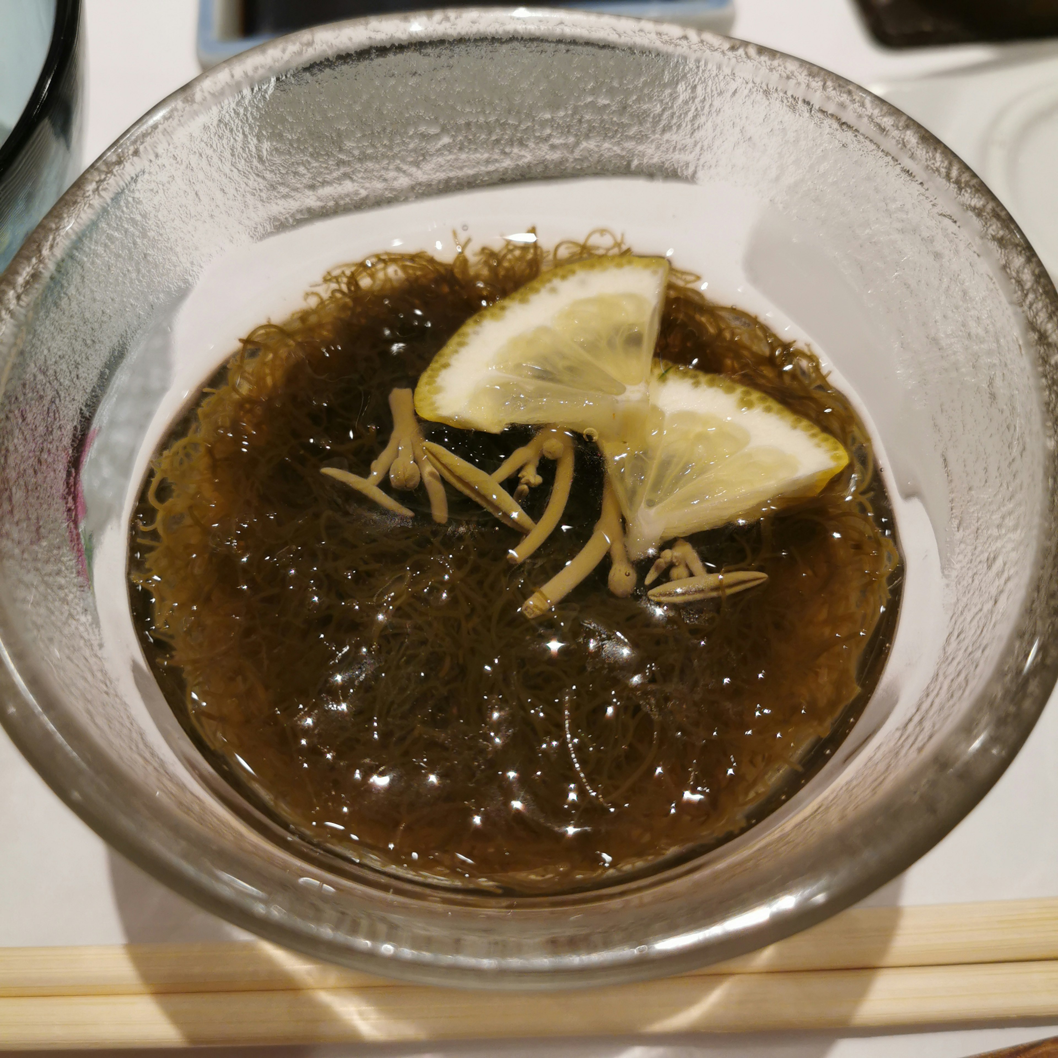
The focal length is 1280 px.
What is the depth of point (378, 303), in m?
0.155
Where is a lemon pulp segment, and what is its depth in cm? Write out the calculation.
Location: (555, 352)
Edges: (417, 412), (662, 302)
Size in pixels = sqrt((662 - 417)^2 + (412 - 302)^2) = 269 px
Real size ≈ 3.0 cm
Distance from the camera = focal length * real size / size in pixels = 1280 * 3.0 / 269 = 14.3 cm
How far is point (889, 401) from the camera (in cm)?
14.5
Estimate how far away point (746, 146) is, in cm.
14.5
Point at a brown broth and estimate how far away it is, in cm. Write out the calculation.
Location: (441, 629)
Edges: (134, 529), (864, 698)
Size in pixels = sqrt((864 - 134)^2 + (698 - 529)^2) = 749 px
Real size ≈ 8.0 cm
Distance from the camera = focal length * real size / size in pixels = 1280 * 8.0 / 749 = 13.7 cm
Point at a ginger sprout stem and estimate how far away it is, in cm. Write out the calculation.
Location: (582, 556)
Edges: (531, 617), (619, 505)
Size in pixels = sqrt((619 - 531)^2 + (617 - 505)^2) = 142 px
Real size ≈ 1.5 cm
Distance from the camera = focal length * real size / size in pixels = 1280 * 1.5 / 142 = 13.5 cm
